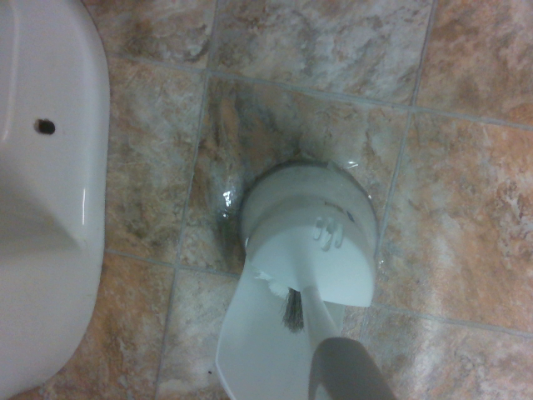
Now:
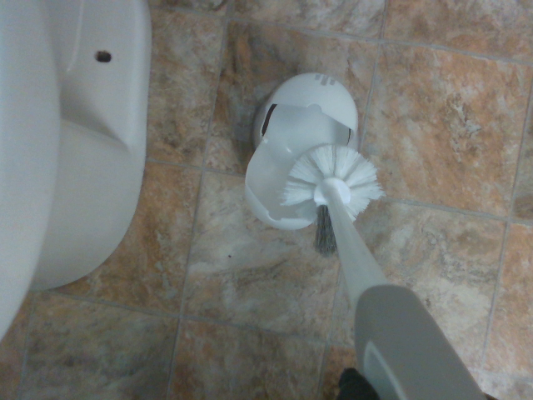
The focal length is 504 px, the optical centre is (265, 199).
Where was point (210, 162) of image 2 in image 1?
[185, 257]
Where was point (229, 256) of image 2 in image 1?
[209, 372]
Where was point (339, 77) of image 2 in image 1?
[354, 155]
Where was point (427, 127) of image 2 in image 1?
[469, 226]
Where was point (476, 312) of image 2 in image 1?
out of view
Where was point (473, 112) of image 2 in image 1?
[531, 206]
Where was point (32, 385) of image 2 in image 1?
out of view
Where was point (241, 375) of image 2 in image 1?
out of view
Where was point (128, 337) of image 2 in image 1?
out of view
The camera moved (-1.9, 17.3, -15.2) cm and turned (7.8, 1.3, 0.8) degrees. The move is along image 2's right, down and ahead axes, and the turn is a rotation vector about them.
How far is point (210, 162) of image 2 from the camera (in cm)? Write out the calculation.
Same point in image 1: (185, 257)
Lens distortion: small
Corrected for the turn = (185, 257) rotated by (-7.8, -1.3, -0.8) degrees = (172, 330)
Parallax in y = 330 - 162 = 168 px
Pixels from centre = 330 - 199 = 131 px
Depth = (focal length * move down - pixels from centre * move ahead) / parallax = (504 * 17.3 - 131 * (-15.2)) / 168 = (8719.2 - (-1991.2)) / 168 = 10710.4 / 168 = 63.8 cm
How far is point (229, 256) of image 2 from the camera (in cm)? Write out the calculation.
Same point in image 1: (209, 372)
Lens distortion: small
Corrected for the turn = (209, 372) rotated by (-7.8, -1.3, -0.8) degrees = (197, 455)
Parallax in y = 455 - 256 = 199 px
Pixels from centre = 455 - 199 = 256 px
Depth = (focal length * move down - pixels from centre * move ahead) / parallax = (504 * 17.3 - 256 * (-15.2)) / 199 = (8719.2 - (-3891.2)) / 199 = 12610.4 / 199 = 63.4 cm
